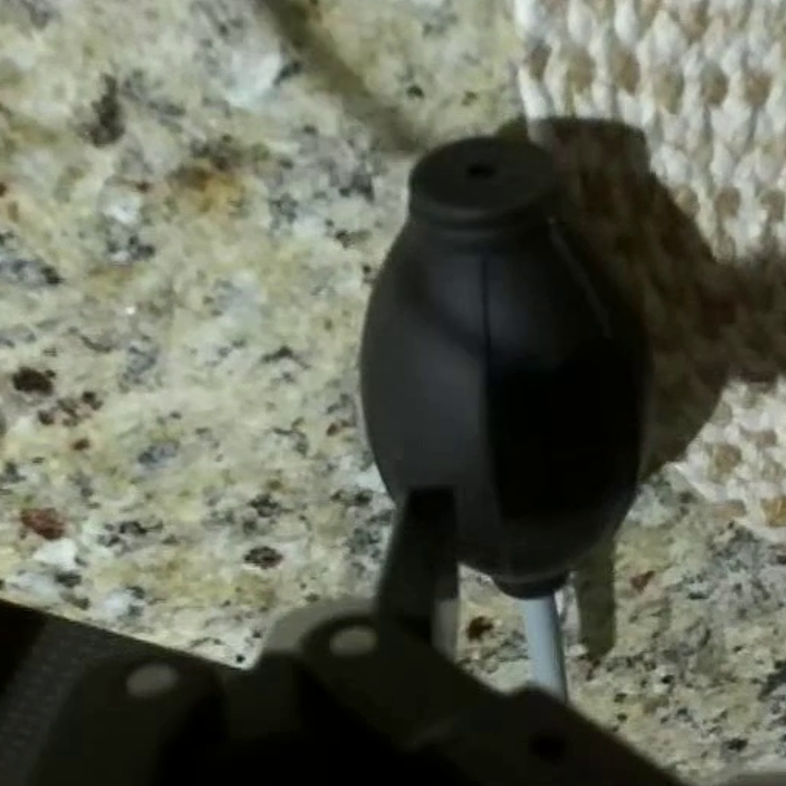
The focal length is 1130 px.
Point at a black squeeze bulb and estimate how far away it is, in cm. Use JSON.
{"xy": [500, 339], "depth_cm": 17.9}
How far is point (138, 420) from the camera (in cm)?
22.2
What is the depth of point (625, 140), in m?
0.210
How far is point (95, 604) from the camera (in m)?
0.246
